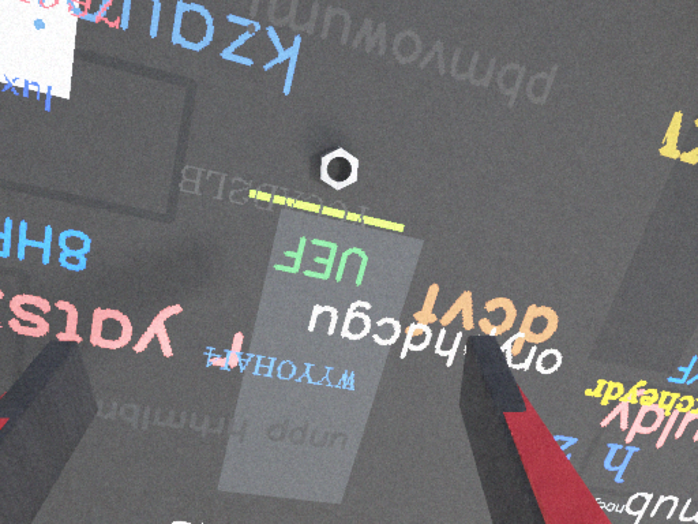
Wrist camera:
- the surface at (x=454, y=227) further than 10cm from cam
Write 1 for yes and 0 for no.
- 1
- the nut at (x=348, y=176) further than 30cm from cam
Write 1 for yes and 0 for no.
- 0
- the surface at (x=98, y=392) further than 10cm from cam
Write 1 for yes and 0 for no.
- 1
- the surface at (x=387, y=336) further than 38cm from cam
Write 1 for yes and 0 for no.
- 0
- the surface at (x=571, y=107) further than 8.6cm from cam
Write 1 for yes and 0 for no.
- 1
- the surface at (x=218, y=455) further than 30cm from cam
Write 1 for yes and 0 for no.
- 0
